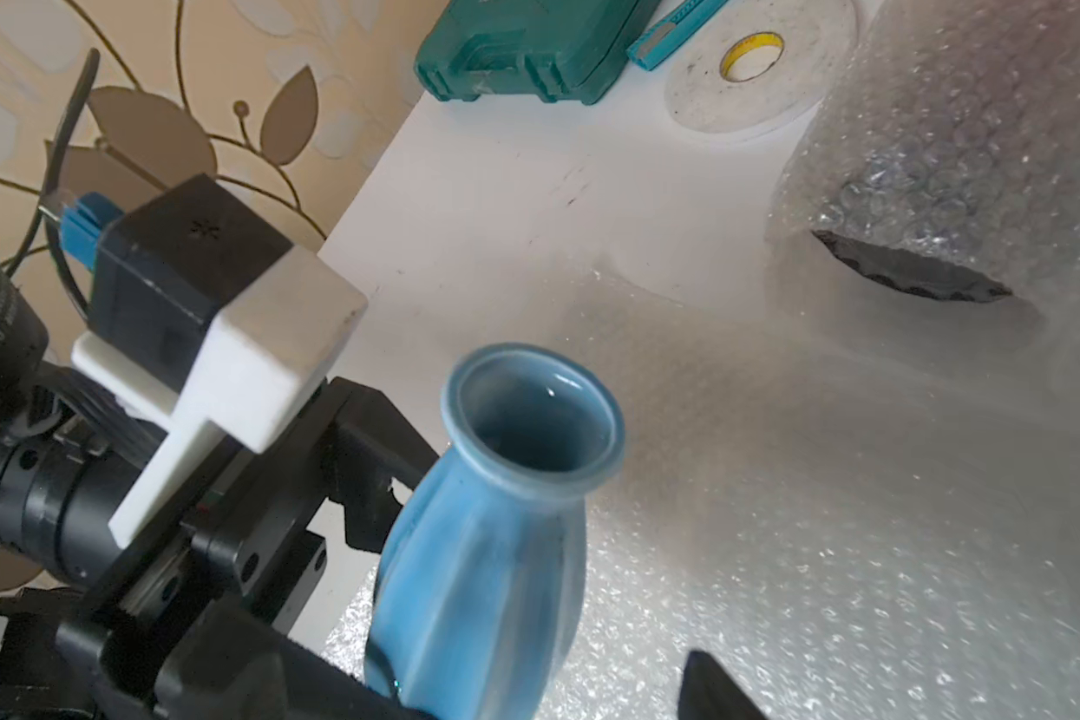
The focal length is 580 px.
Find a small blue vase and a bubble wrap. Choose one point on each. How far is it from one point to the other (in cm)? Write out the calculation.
Small blue vase: at (485, 550), depth ≈ 12.4 cm
Bubble wrap: at (953, 586), depth ≈ 22.7 cm
Offset across the image ≈ 19.1 cm
Depth offset = 22.7 − 12.4 = 10.3 cm
Total distance = √(offset across the image² + depth offset²) = √(19.1² + 10.3²) = 21.7 cm
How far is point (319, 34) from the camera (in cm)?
67.5
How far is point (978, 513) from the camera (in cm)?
23.2
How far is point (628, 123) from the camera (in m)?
0.449
